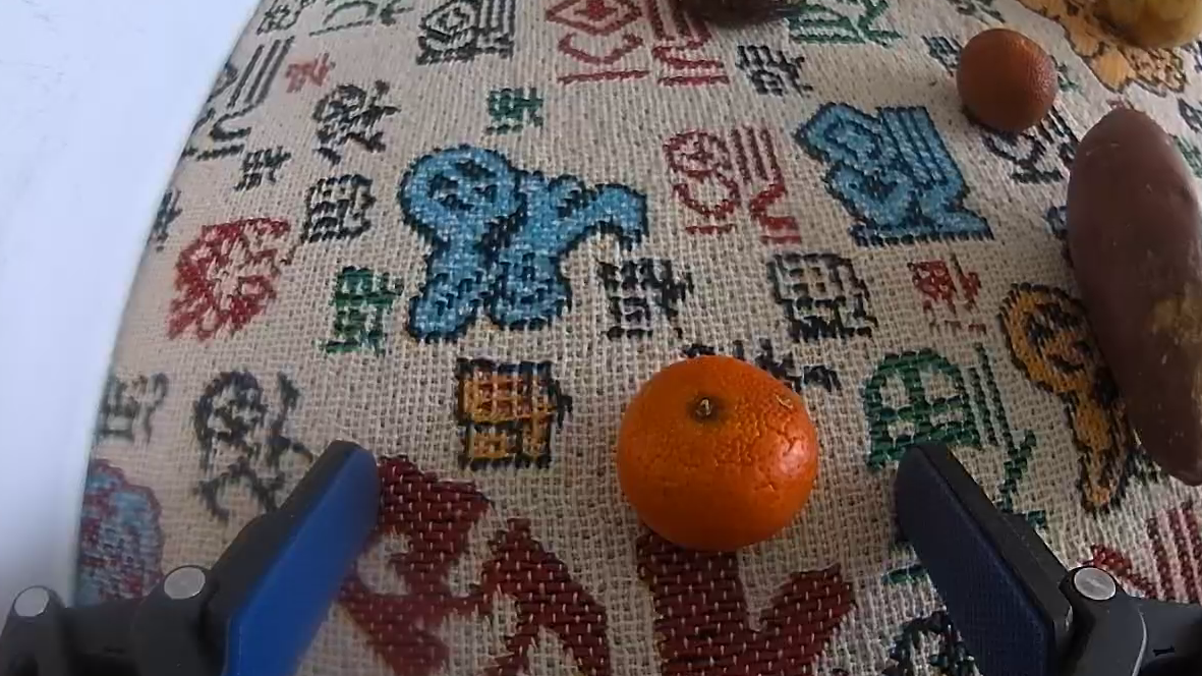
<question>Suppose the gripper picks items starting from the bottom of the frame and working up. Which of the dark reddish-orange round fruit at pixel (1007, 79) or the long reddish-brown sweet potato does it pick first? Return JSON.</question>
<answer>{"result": "the long reddish-brown sweet potato"}</answer>
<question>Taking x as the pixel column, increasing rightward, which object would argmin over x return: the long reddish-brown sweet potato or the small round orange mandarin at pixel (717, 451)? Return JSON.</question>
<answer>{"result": "the small round orange mandarin"}</answer>
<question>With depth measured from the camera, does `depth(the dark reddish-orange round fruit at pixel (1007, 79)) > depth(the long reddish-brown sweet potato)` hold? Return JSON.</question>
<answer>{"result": "yes"}</answer>
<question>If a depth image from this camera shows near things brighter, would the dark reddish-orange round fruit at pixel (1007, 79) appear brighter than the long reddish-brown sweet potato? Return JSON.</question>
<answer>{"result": "no"}</answer>
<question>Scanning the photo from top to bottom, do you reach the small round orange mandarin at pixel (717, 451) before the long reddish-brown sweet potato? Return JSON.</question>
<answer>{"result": "no"}</answer>
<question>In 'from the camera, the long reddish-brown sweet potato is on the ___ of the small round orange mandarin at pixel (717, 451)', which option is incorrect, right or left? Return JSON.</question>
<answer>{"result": "left"}</answer>
